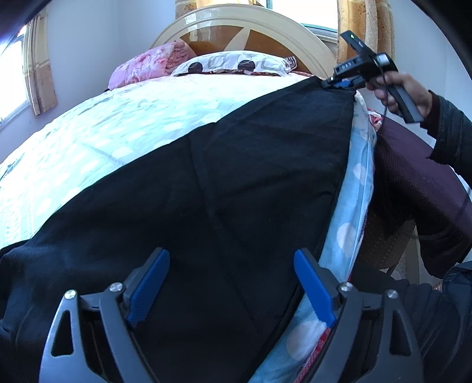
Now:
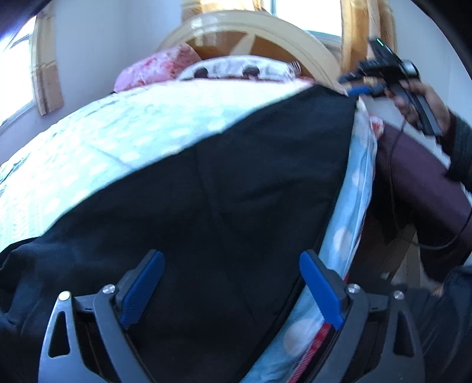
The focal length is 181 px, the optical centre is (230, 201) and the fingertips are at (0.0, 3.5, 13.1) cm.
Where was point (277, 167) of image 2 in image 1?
[275, 158]
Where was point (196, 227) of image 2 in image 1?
[191, 225]
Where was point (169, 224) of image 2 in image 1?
[161, 223]
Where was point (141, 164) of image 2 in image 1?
[133, 159]
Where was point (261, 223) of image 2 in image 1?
[261, 219]
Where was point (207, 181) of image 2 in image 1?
[202, 176]
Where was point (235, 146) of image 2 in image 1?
[230, 137]
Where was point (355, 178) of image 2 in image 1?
[357, 171]
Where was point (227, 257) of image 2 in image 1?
[224, 257]
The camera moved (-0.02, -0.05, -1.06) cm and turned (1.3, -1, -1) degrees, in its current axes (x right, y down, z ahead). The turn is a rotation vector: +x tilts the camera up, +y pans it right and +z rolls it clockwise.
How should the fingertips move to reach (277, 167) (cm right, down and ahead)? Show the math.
Same point in image 1: (275, 158)
Lens distortion: small
With the camera's turn undone = (275, 158) rotated by (-1.3, 1, 1) degrees = (279, 163)
Shift in y = 163 - 167 = -4 px, too small to triangulate
Estimated depth ≈ 17.8 cm
Right of the camera ≈ 4.8 cm
Down from the camera ≈ -3.5 cm
From the fingertips = (right, down, depth) - fingertips = (4.8, -3.5, 17.8) - (0.0, 3.5, 13.1) = (4.8, -7.0, 4.7) cm
Between the fingers? no
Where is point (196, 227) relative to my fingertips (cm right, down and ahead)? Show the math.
Same point in image 1: (191, 225)
Lens distortion: small
With the camera's turn undone = (191, 225) rotated by (-1.3, 1, 1) degrees = (194, 228)
Shift in x = 194 - 196 = -2 px, too small to triangulate
Estimated depth ≈ 13.2 cm
Right of the camera = (x - centre x) * depth / focal length = (196 - 230) * 13.2 / 181 = -2.5 cm
Down from the camera = (y - centre y) * depth / focal length = (227 - 201) * 13.2 / 181 = 1.9 cm
From the fingertips = (right, down, depth) - fingertips = (-2.5, 1.9, 13.2) - (0.0, 3.5, 13.1) = (-2.5, -1.6, 0.1) cm
Between the fingers? maybe
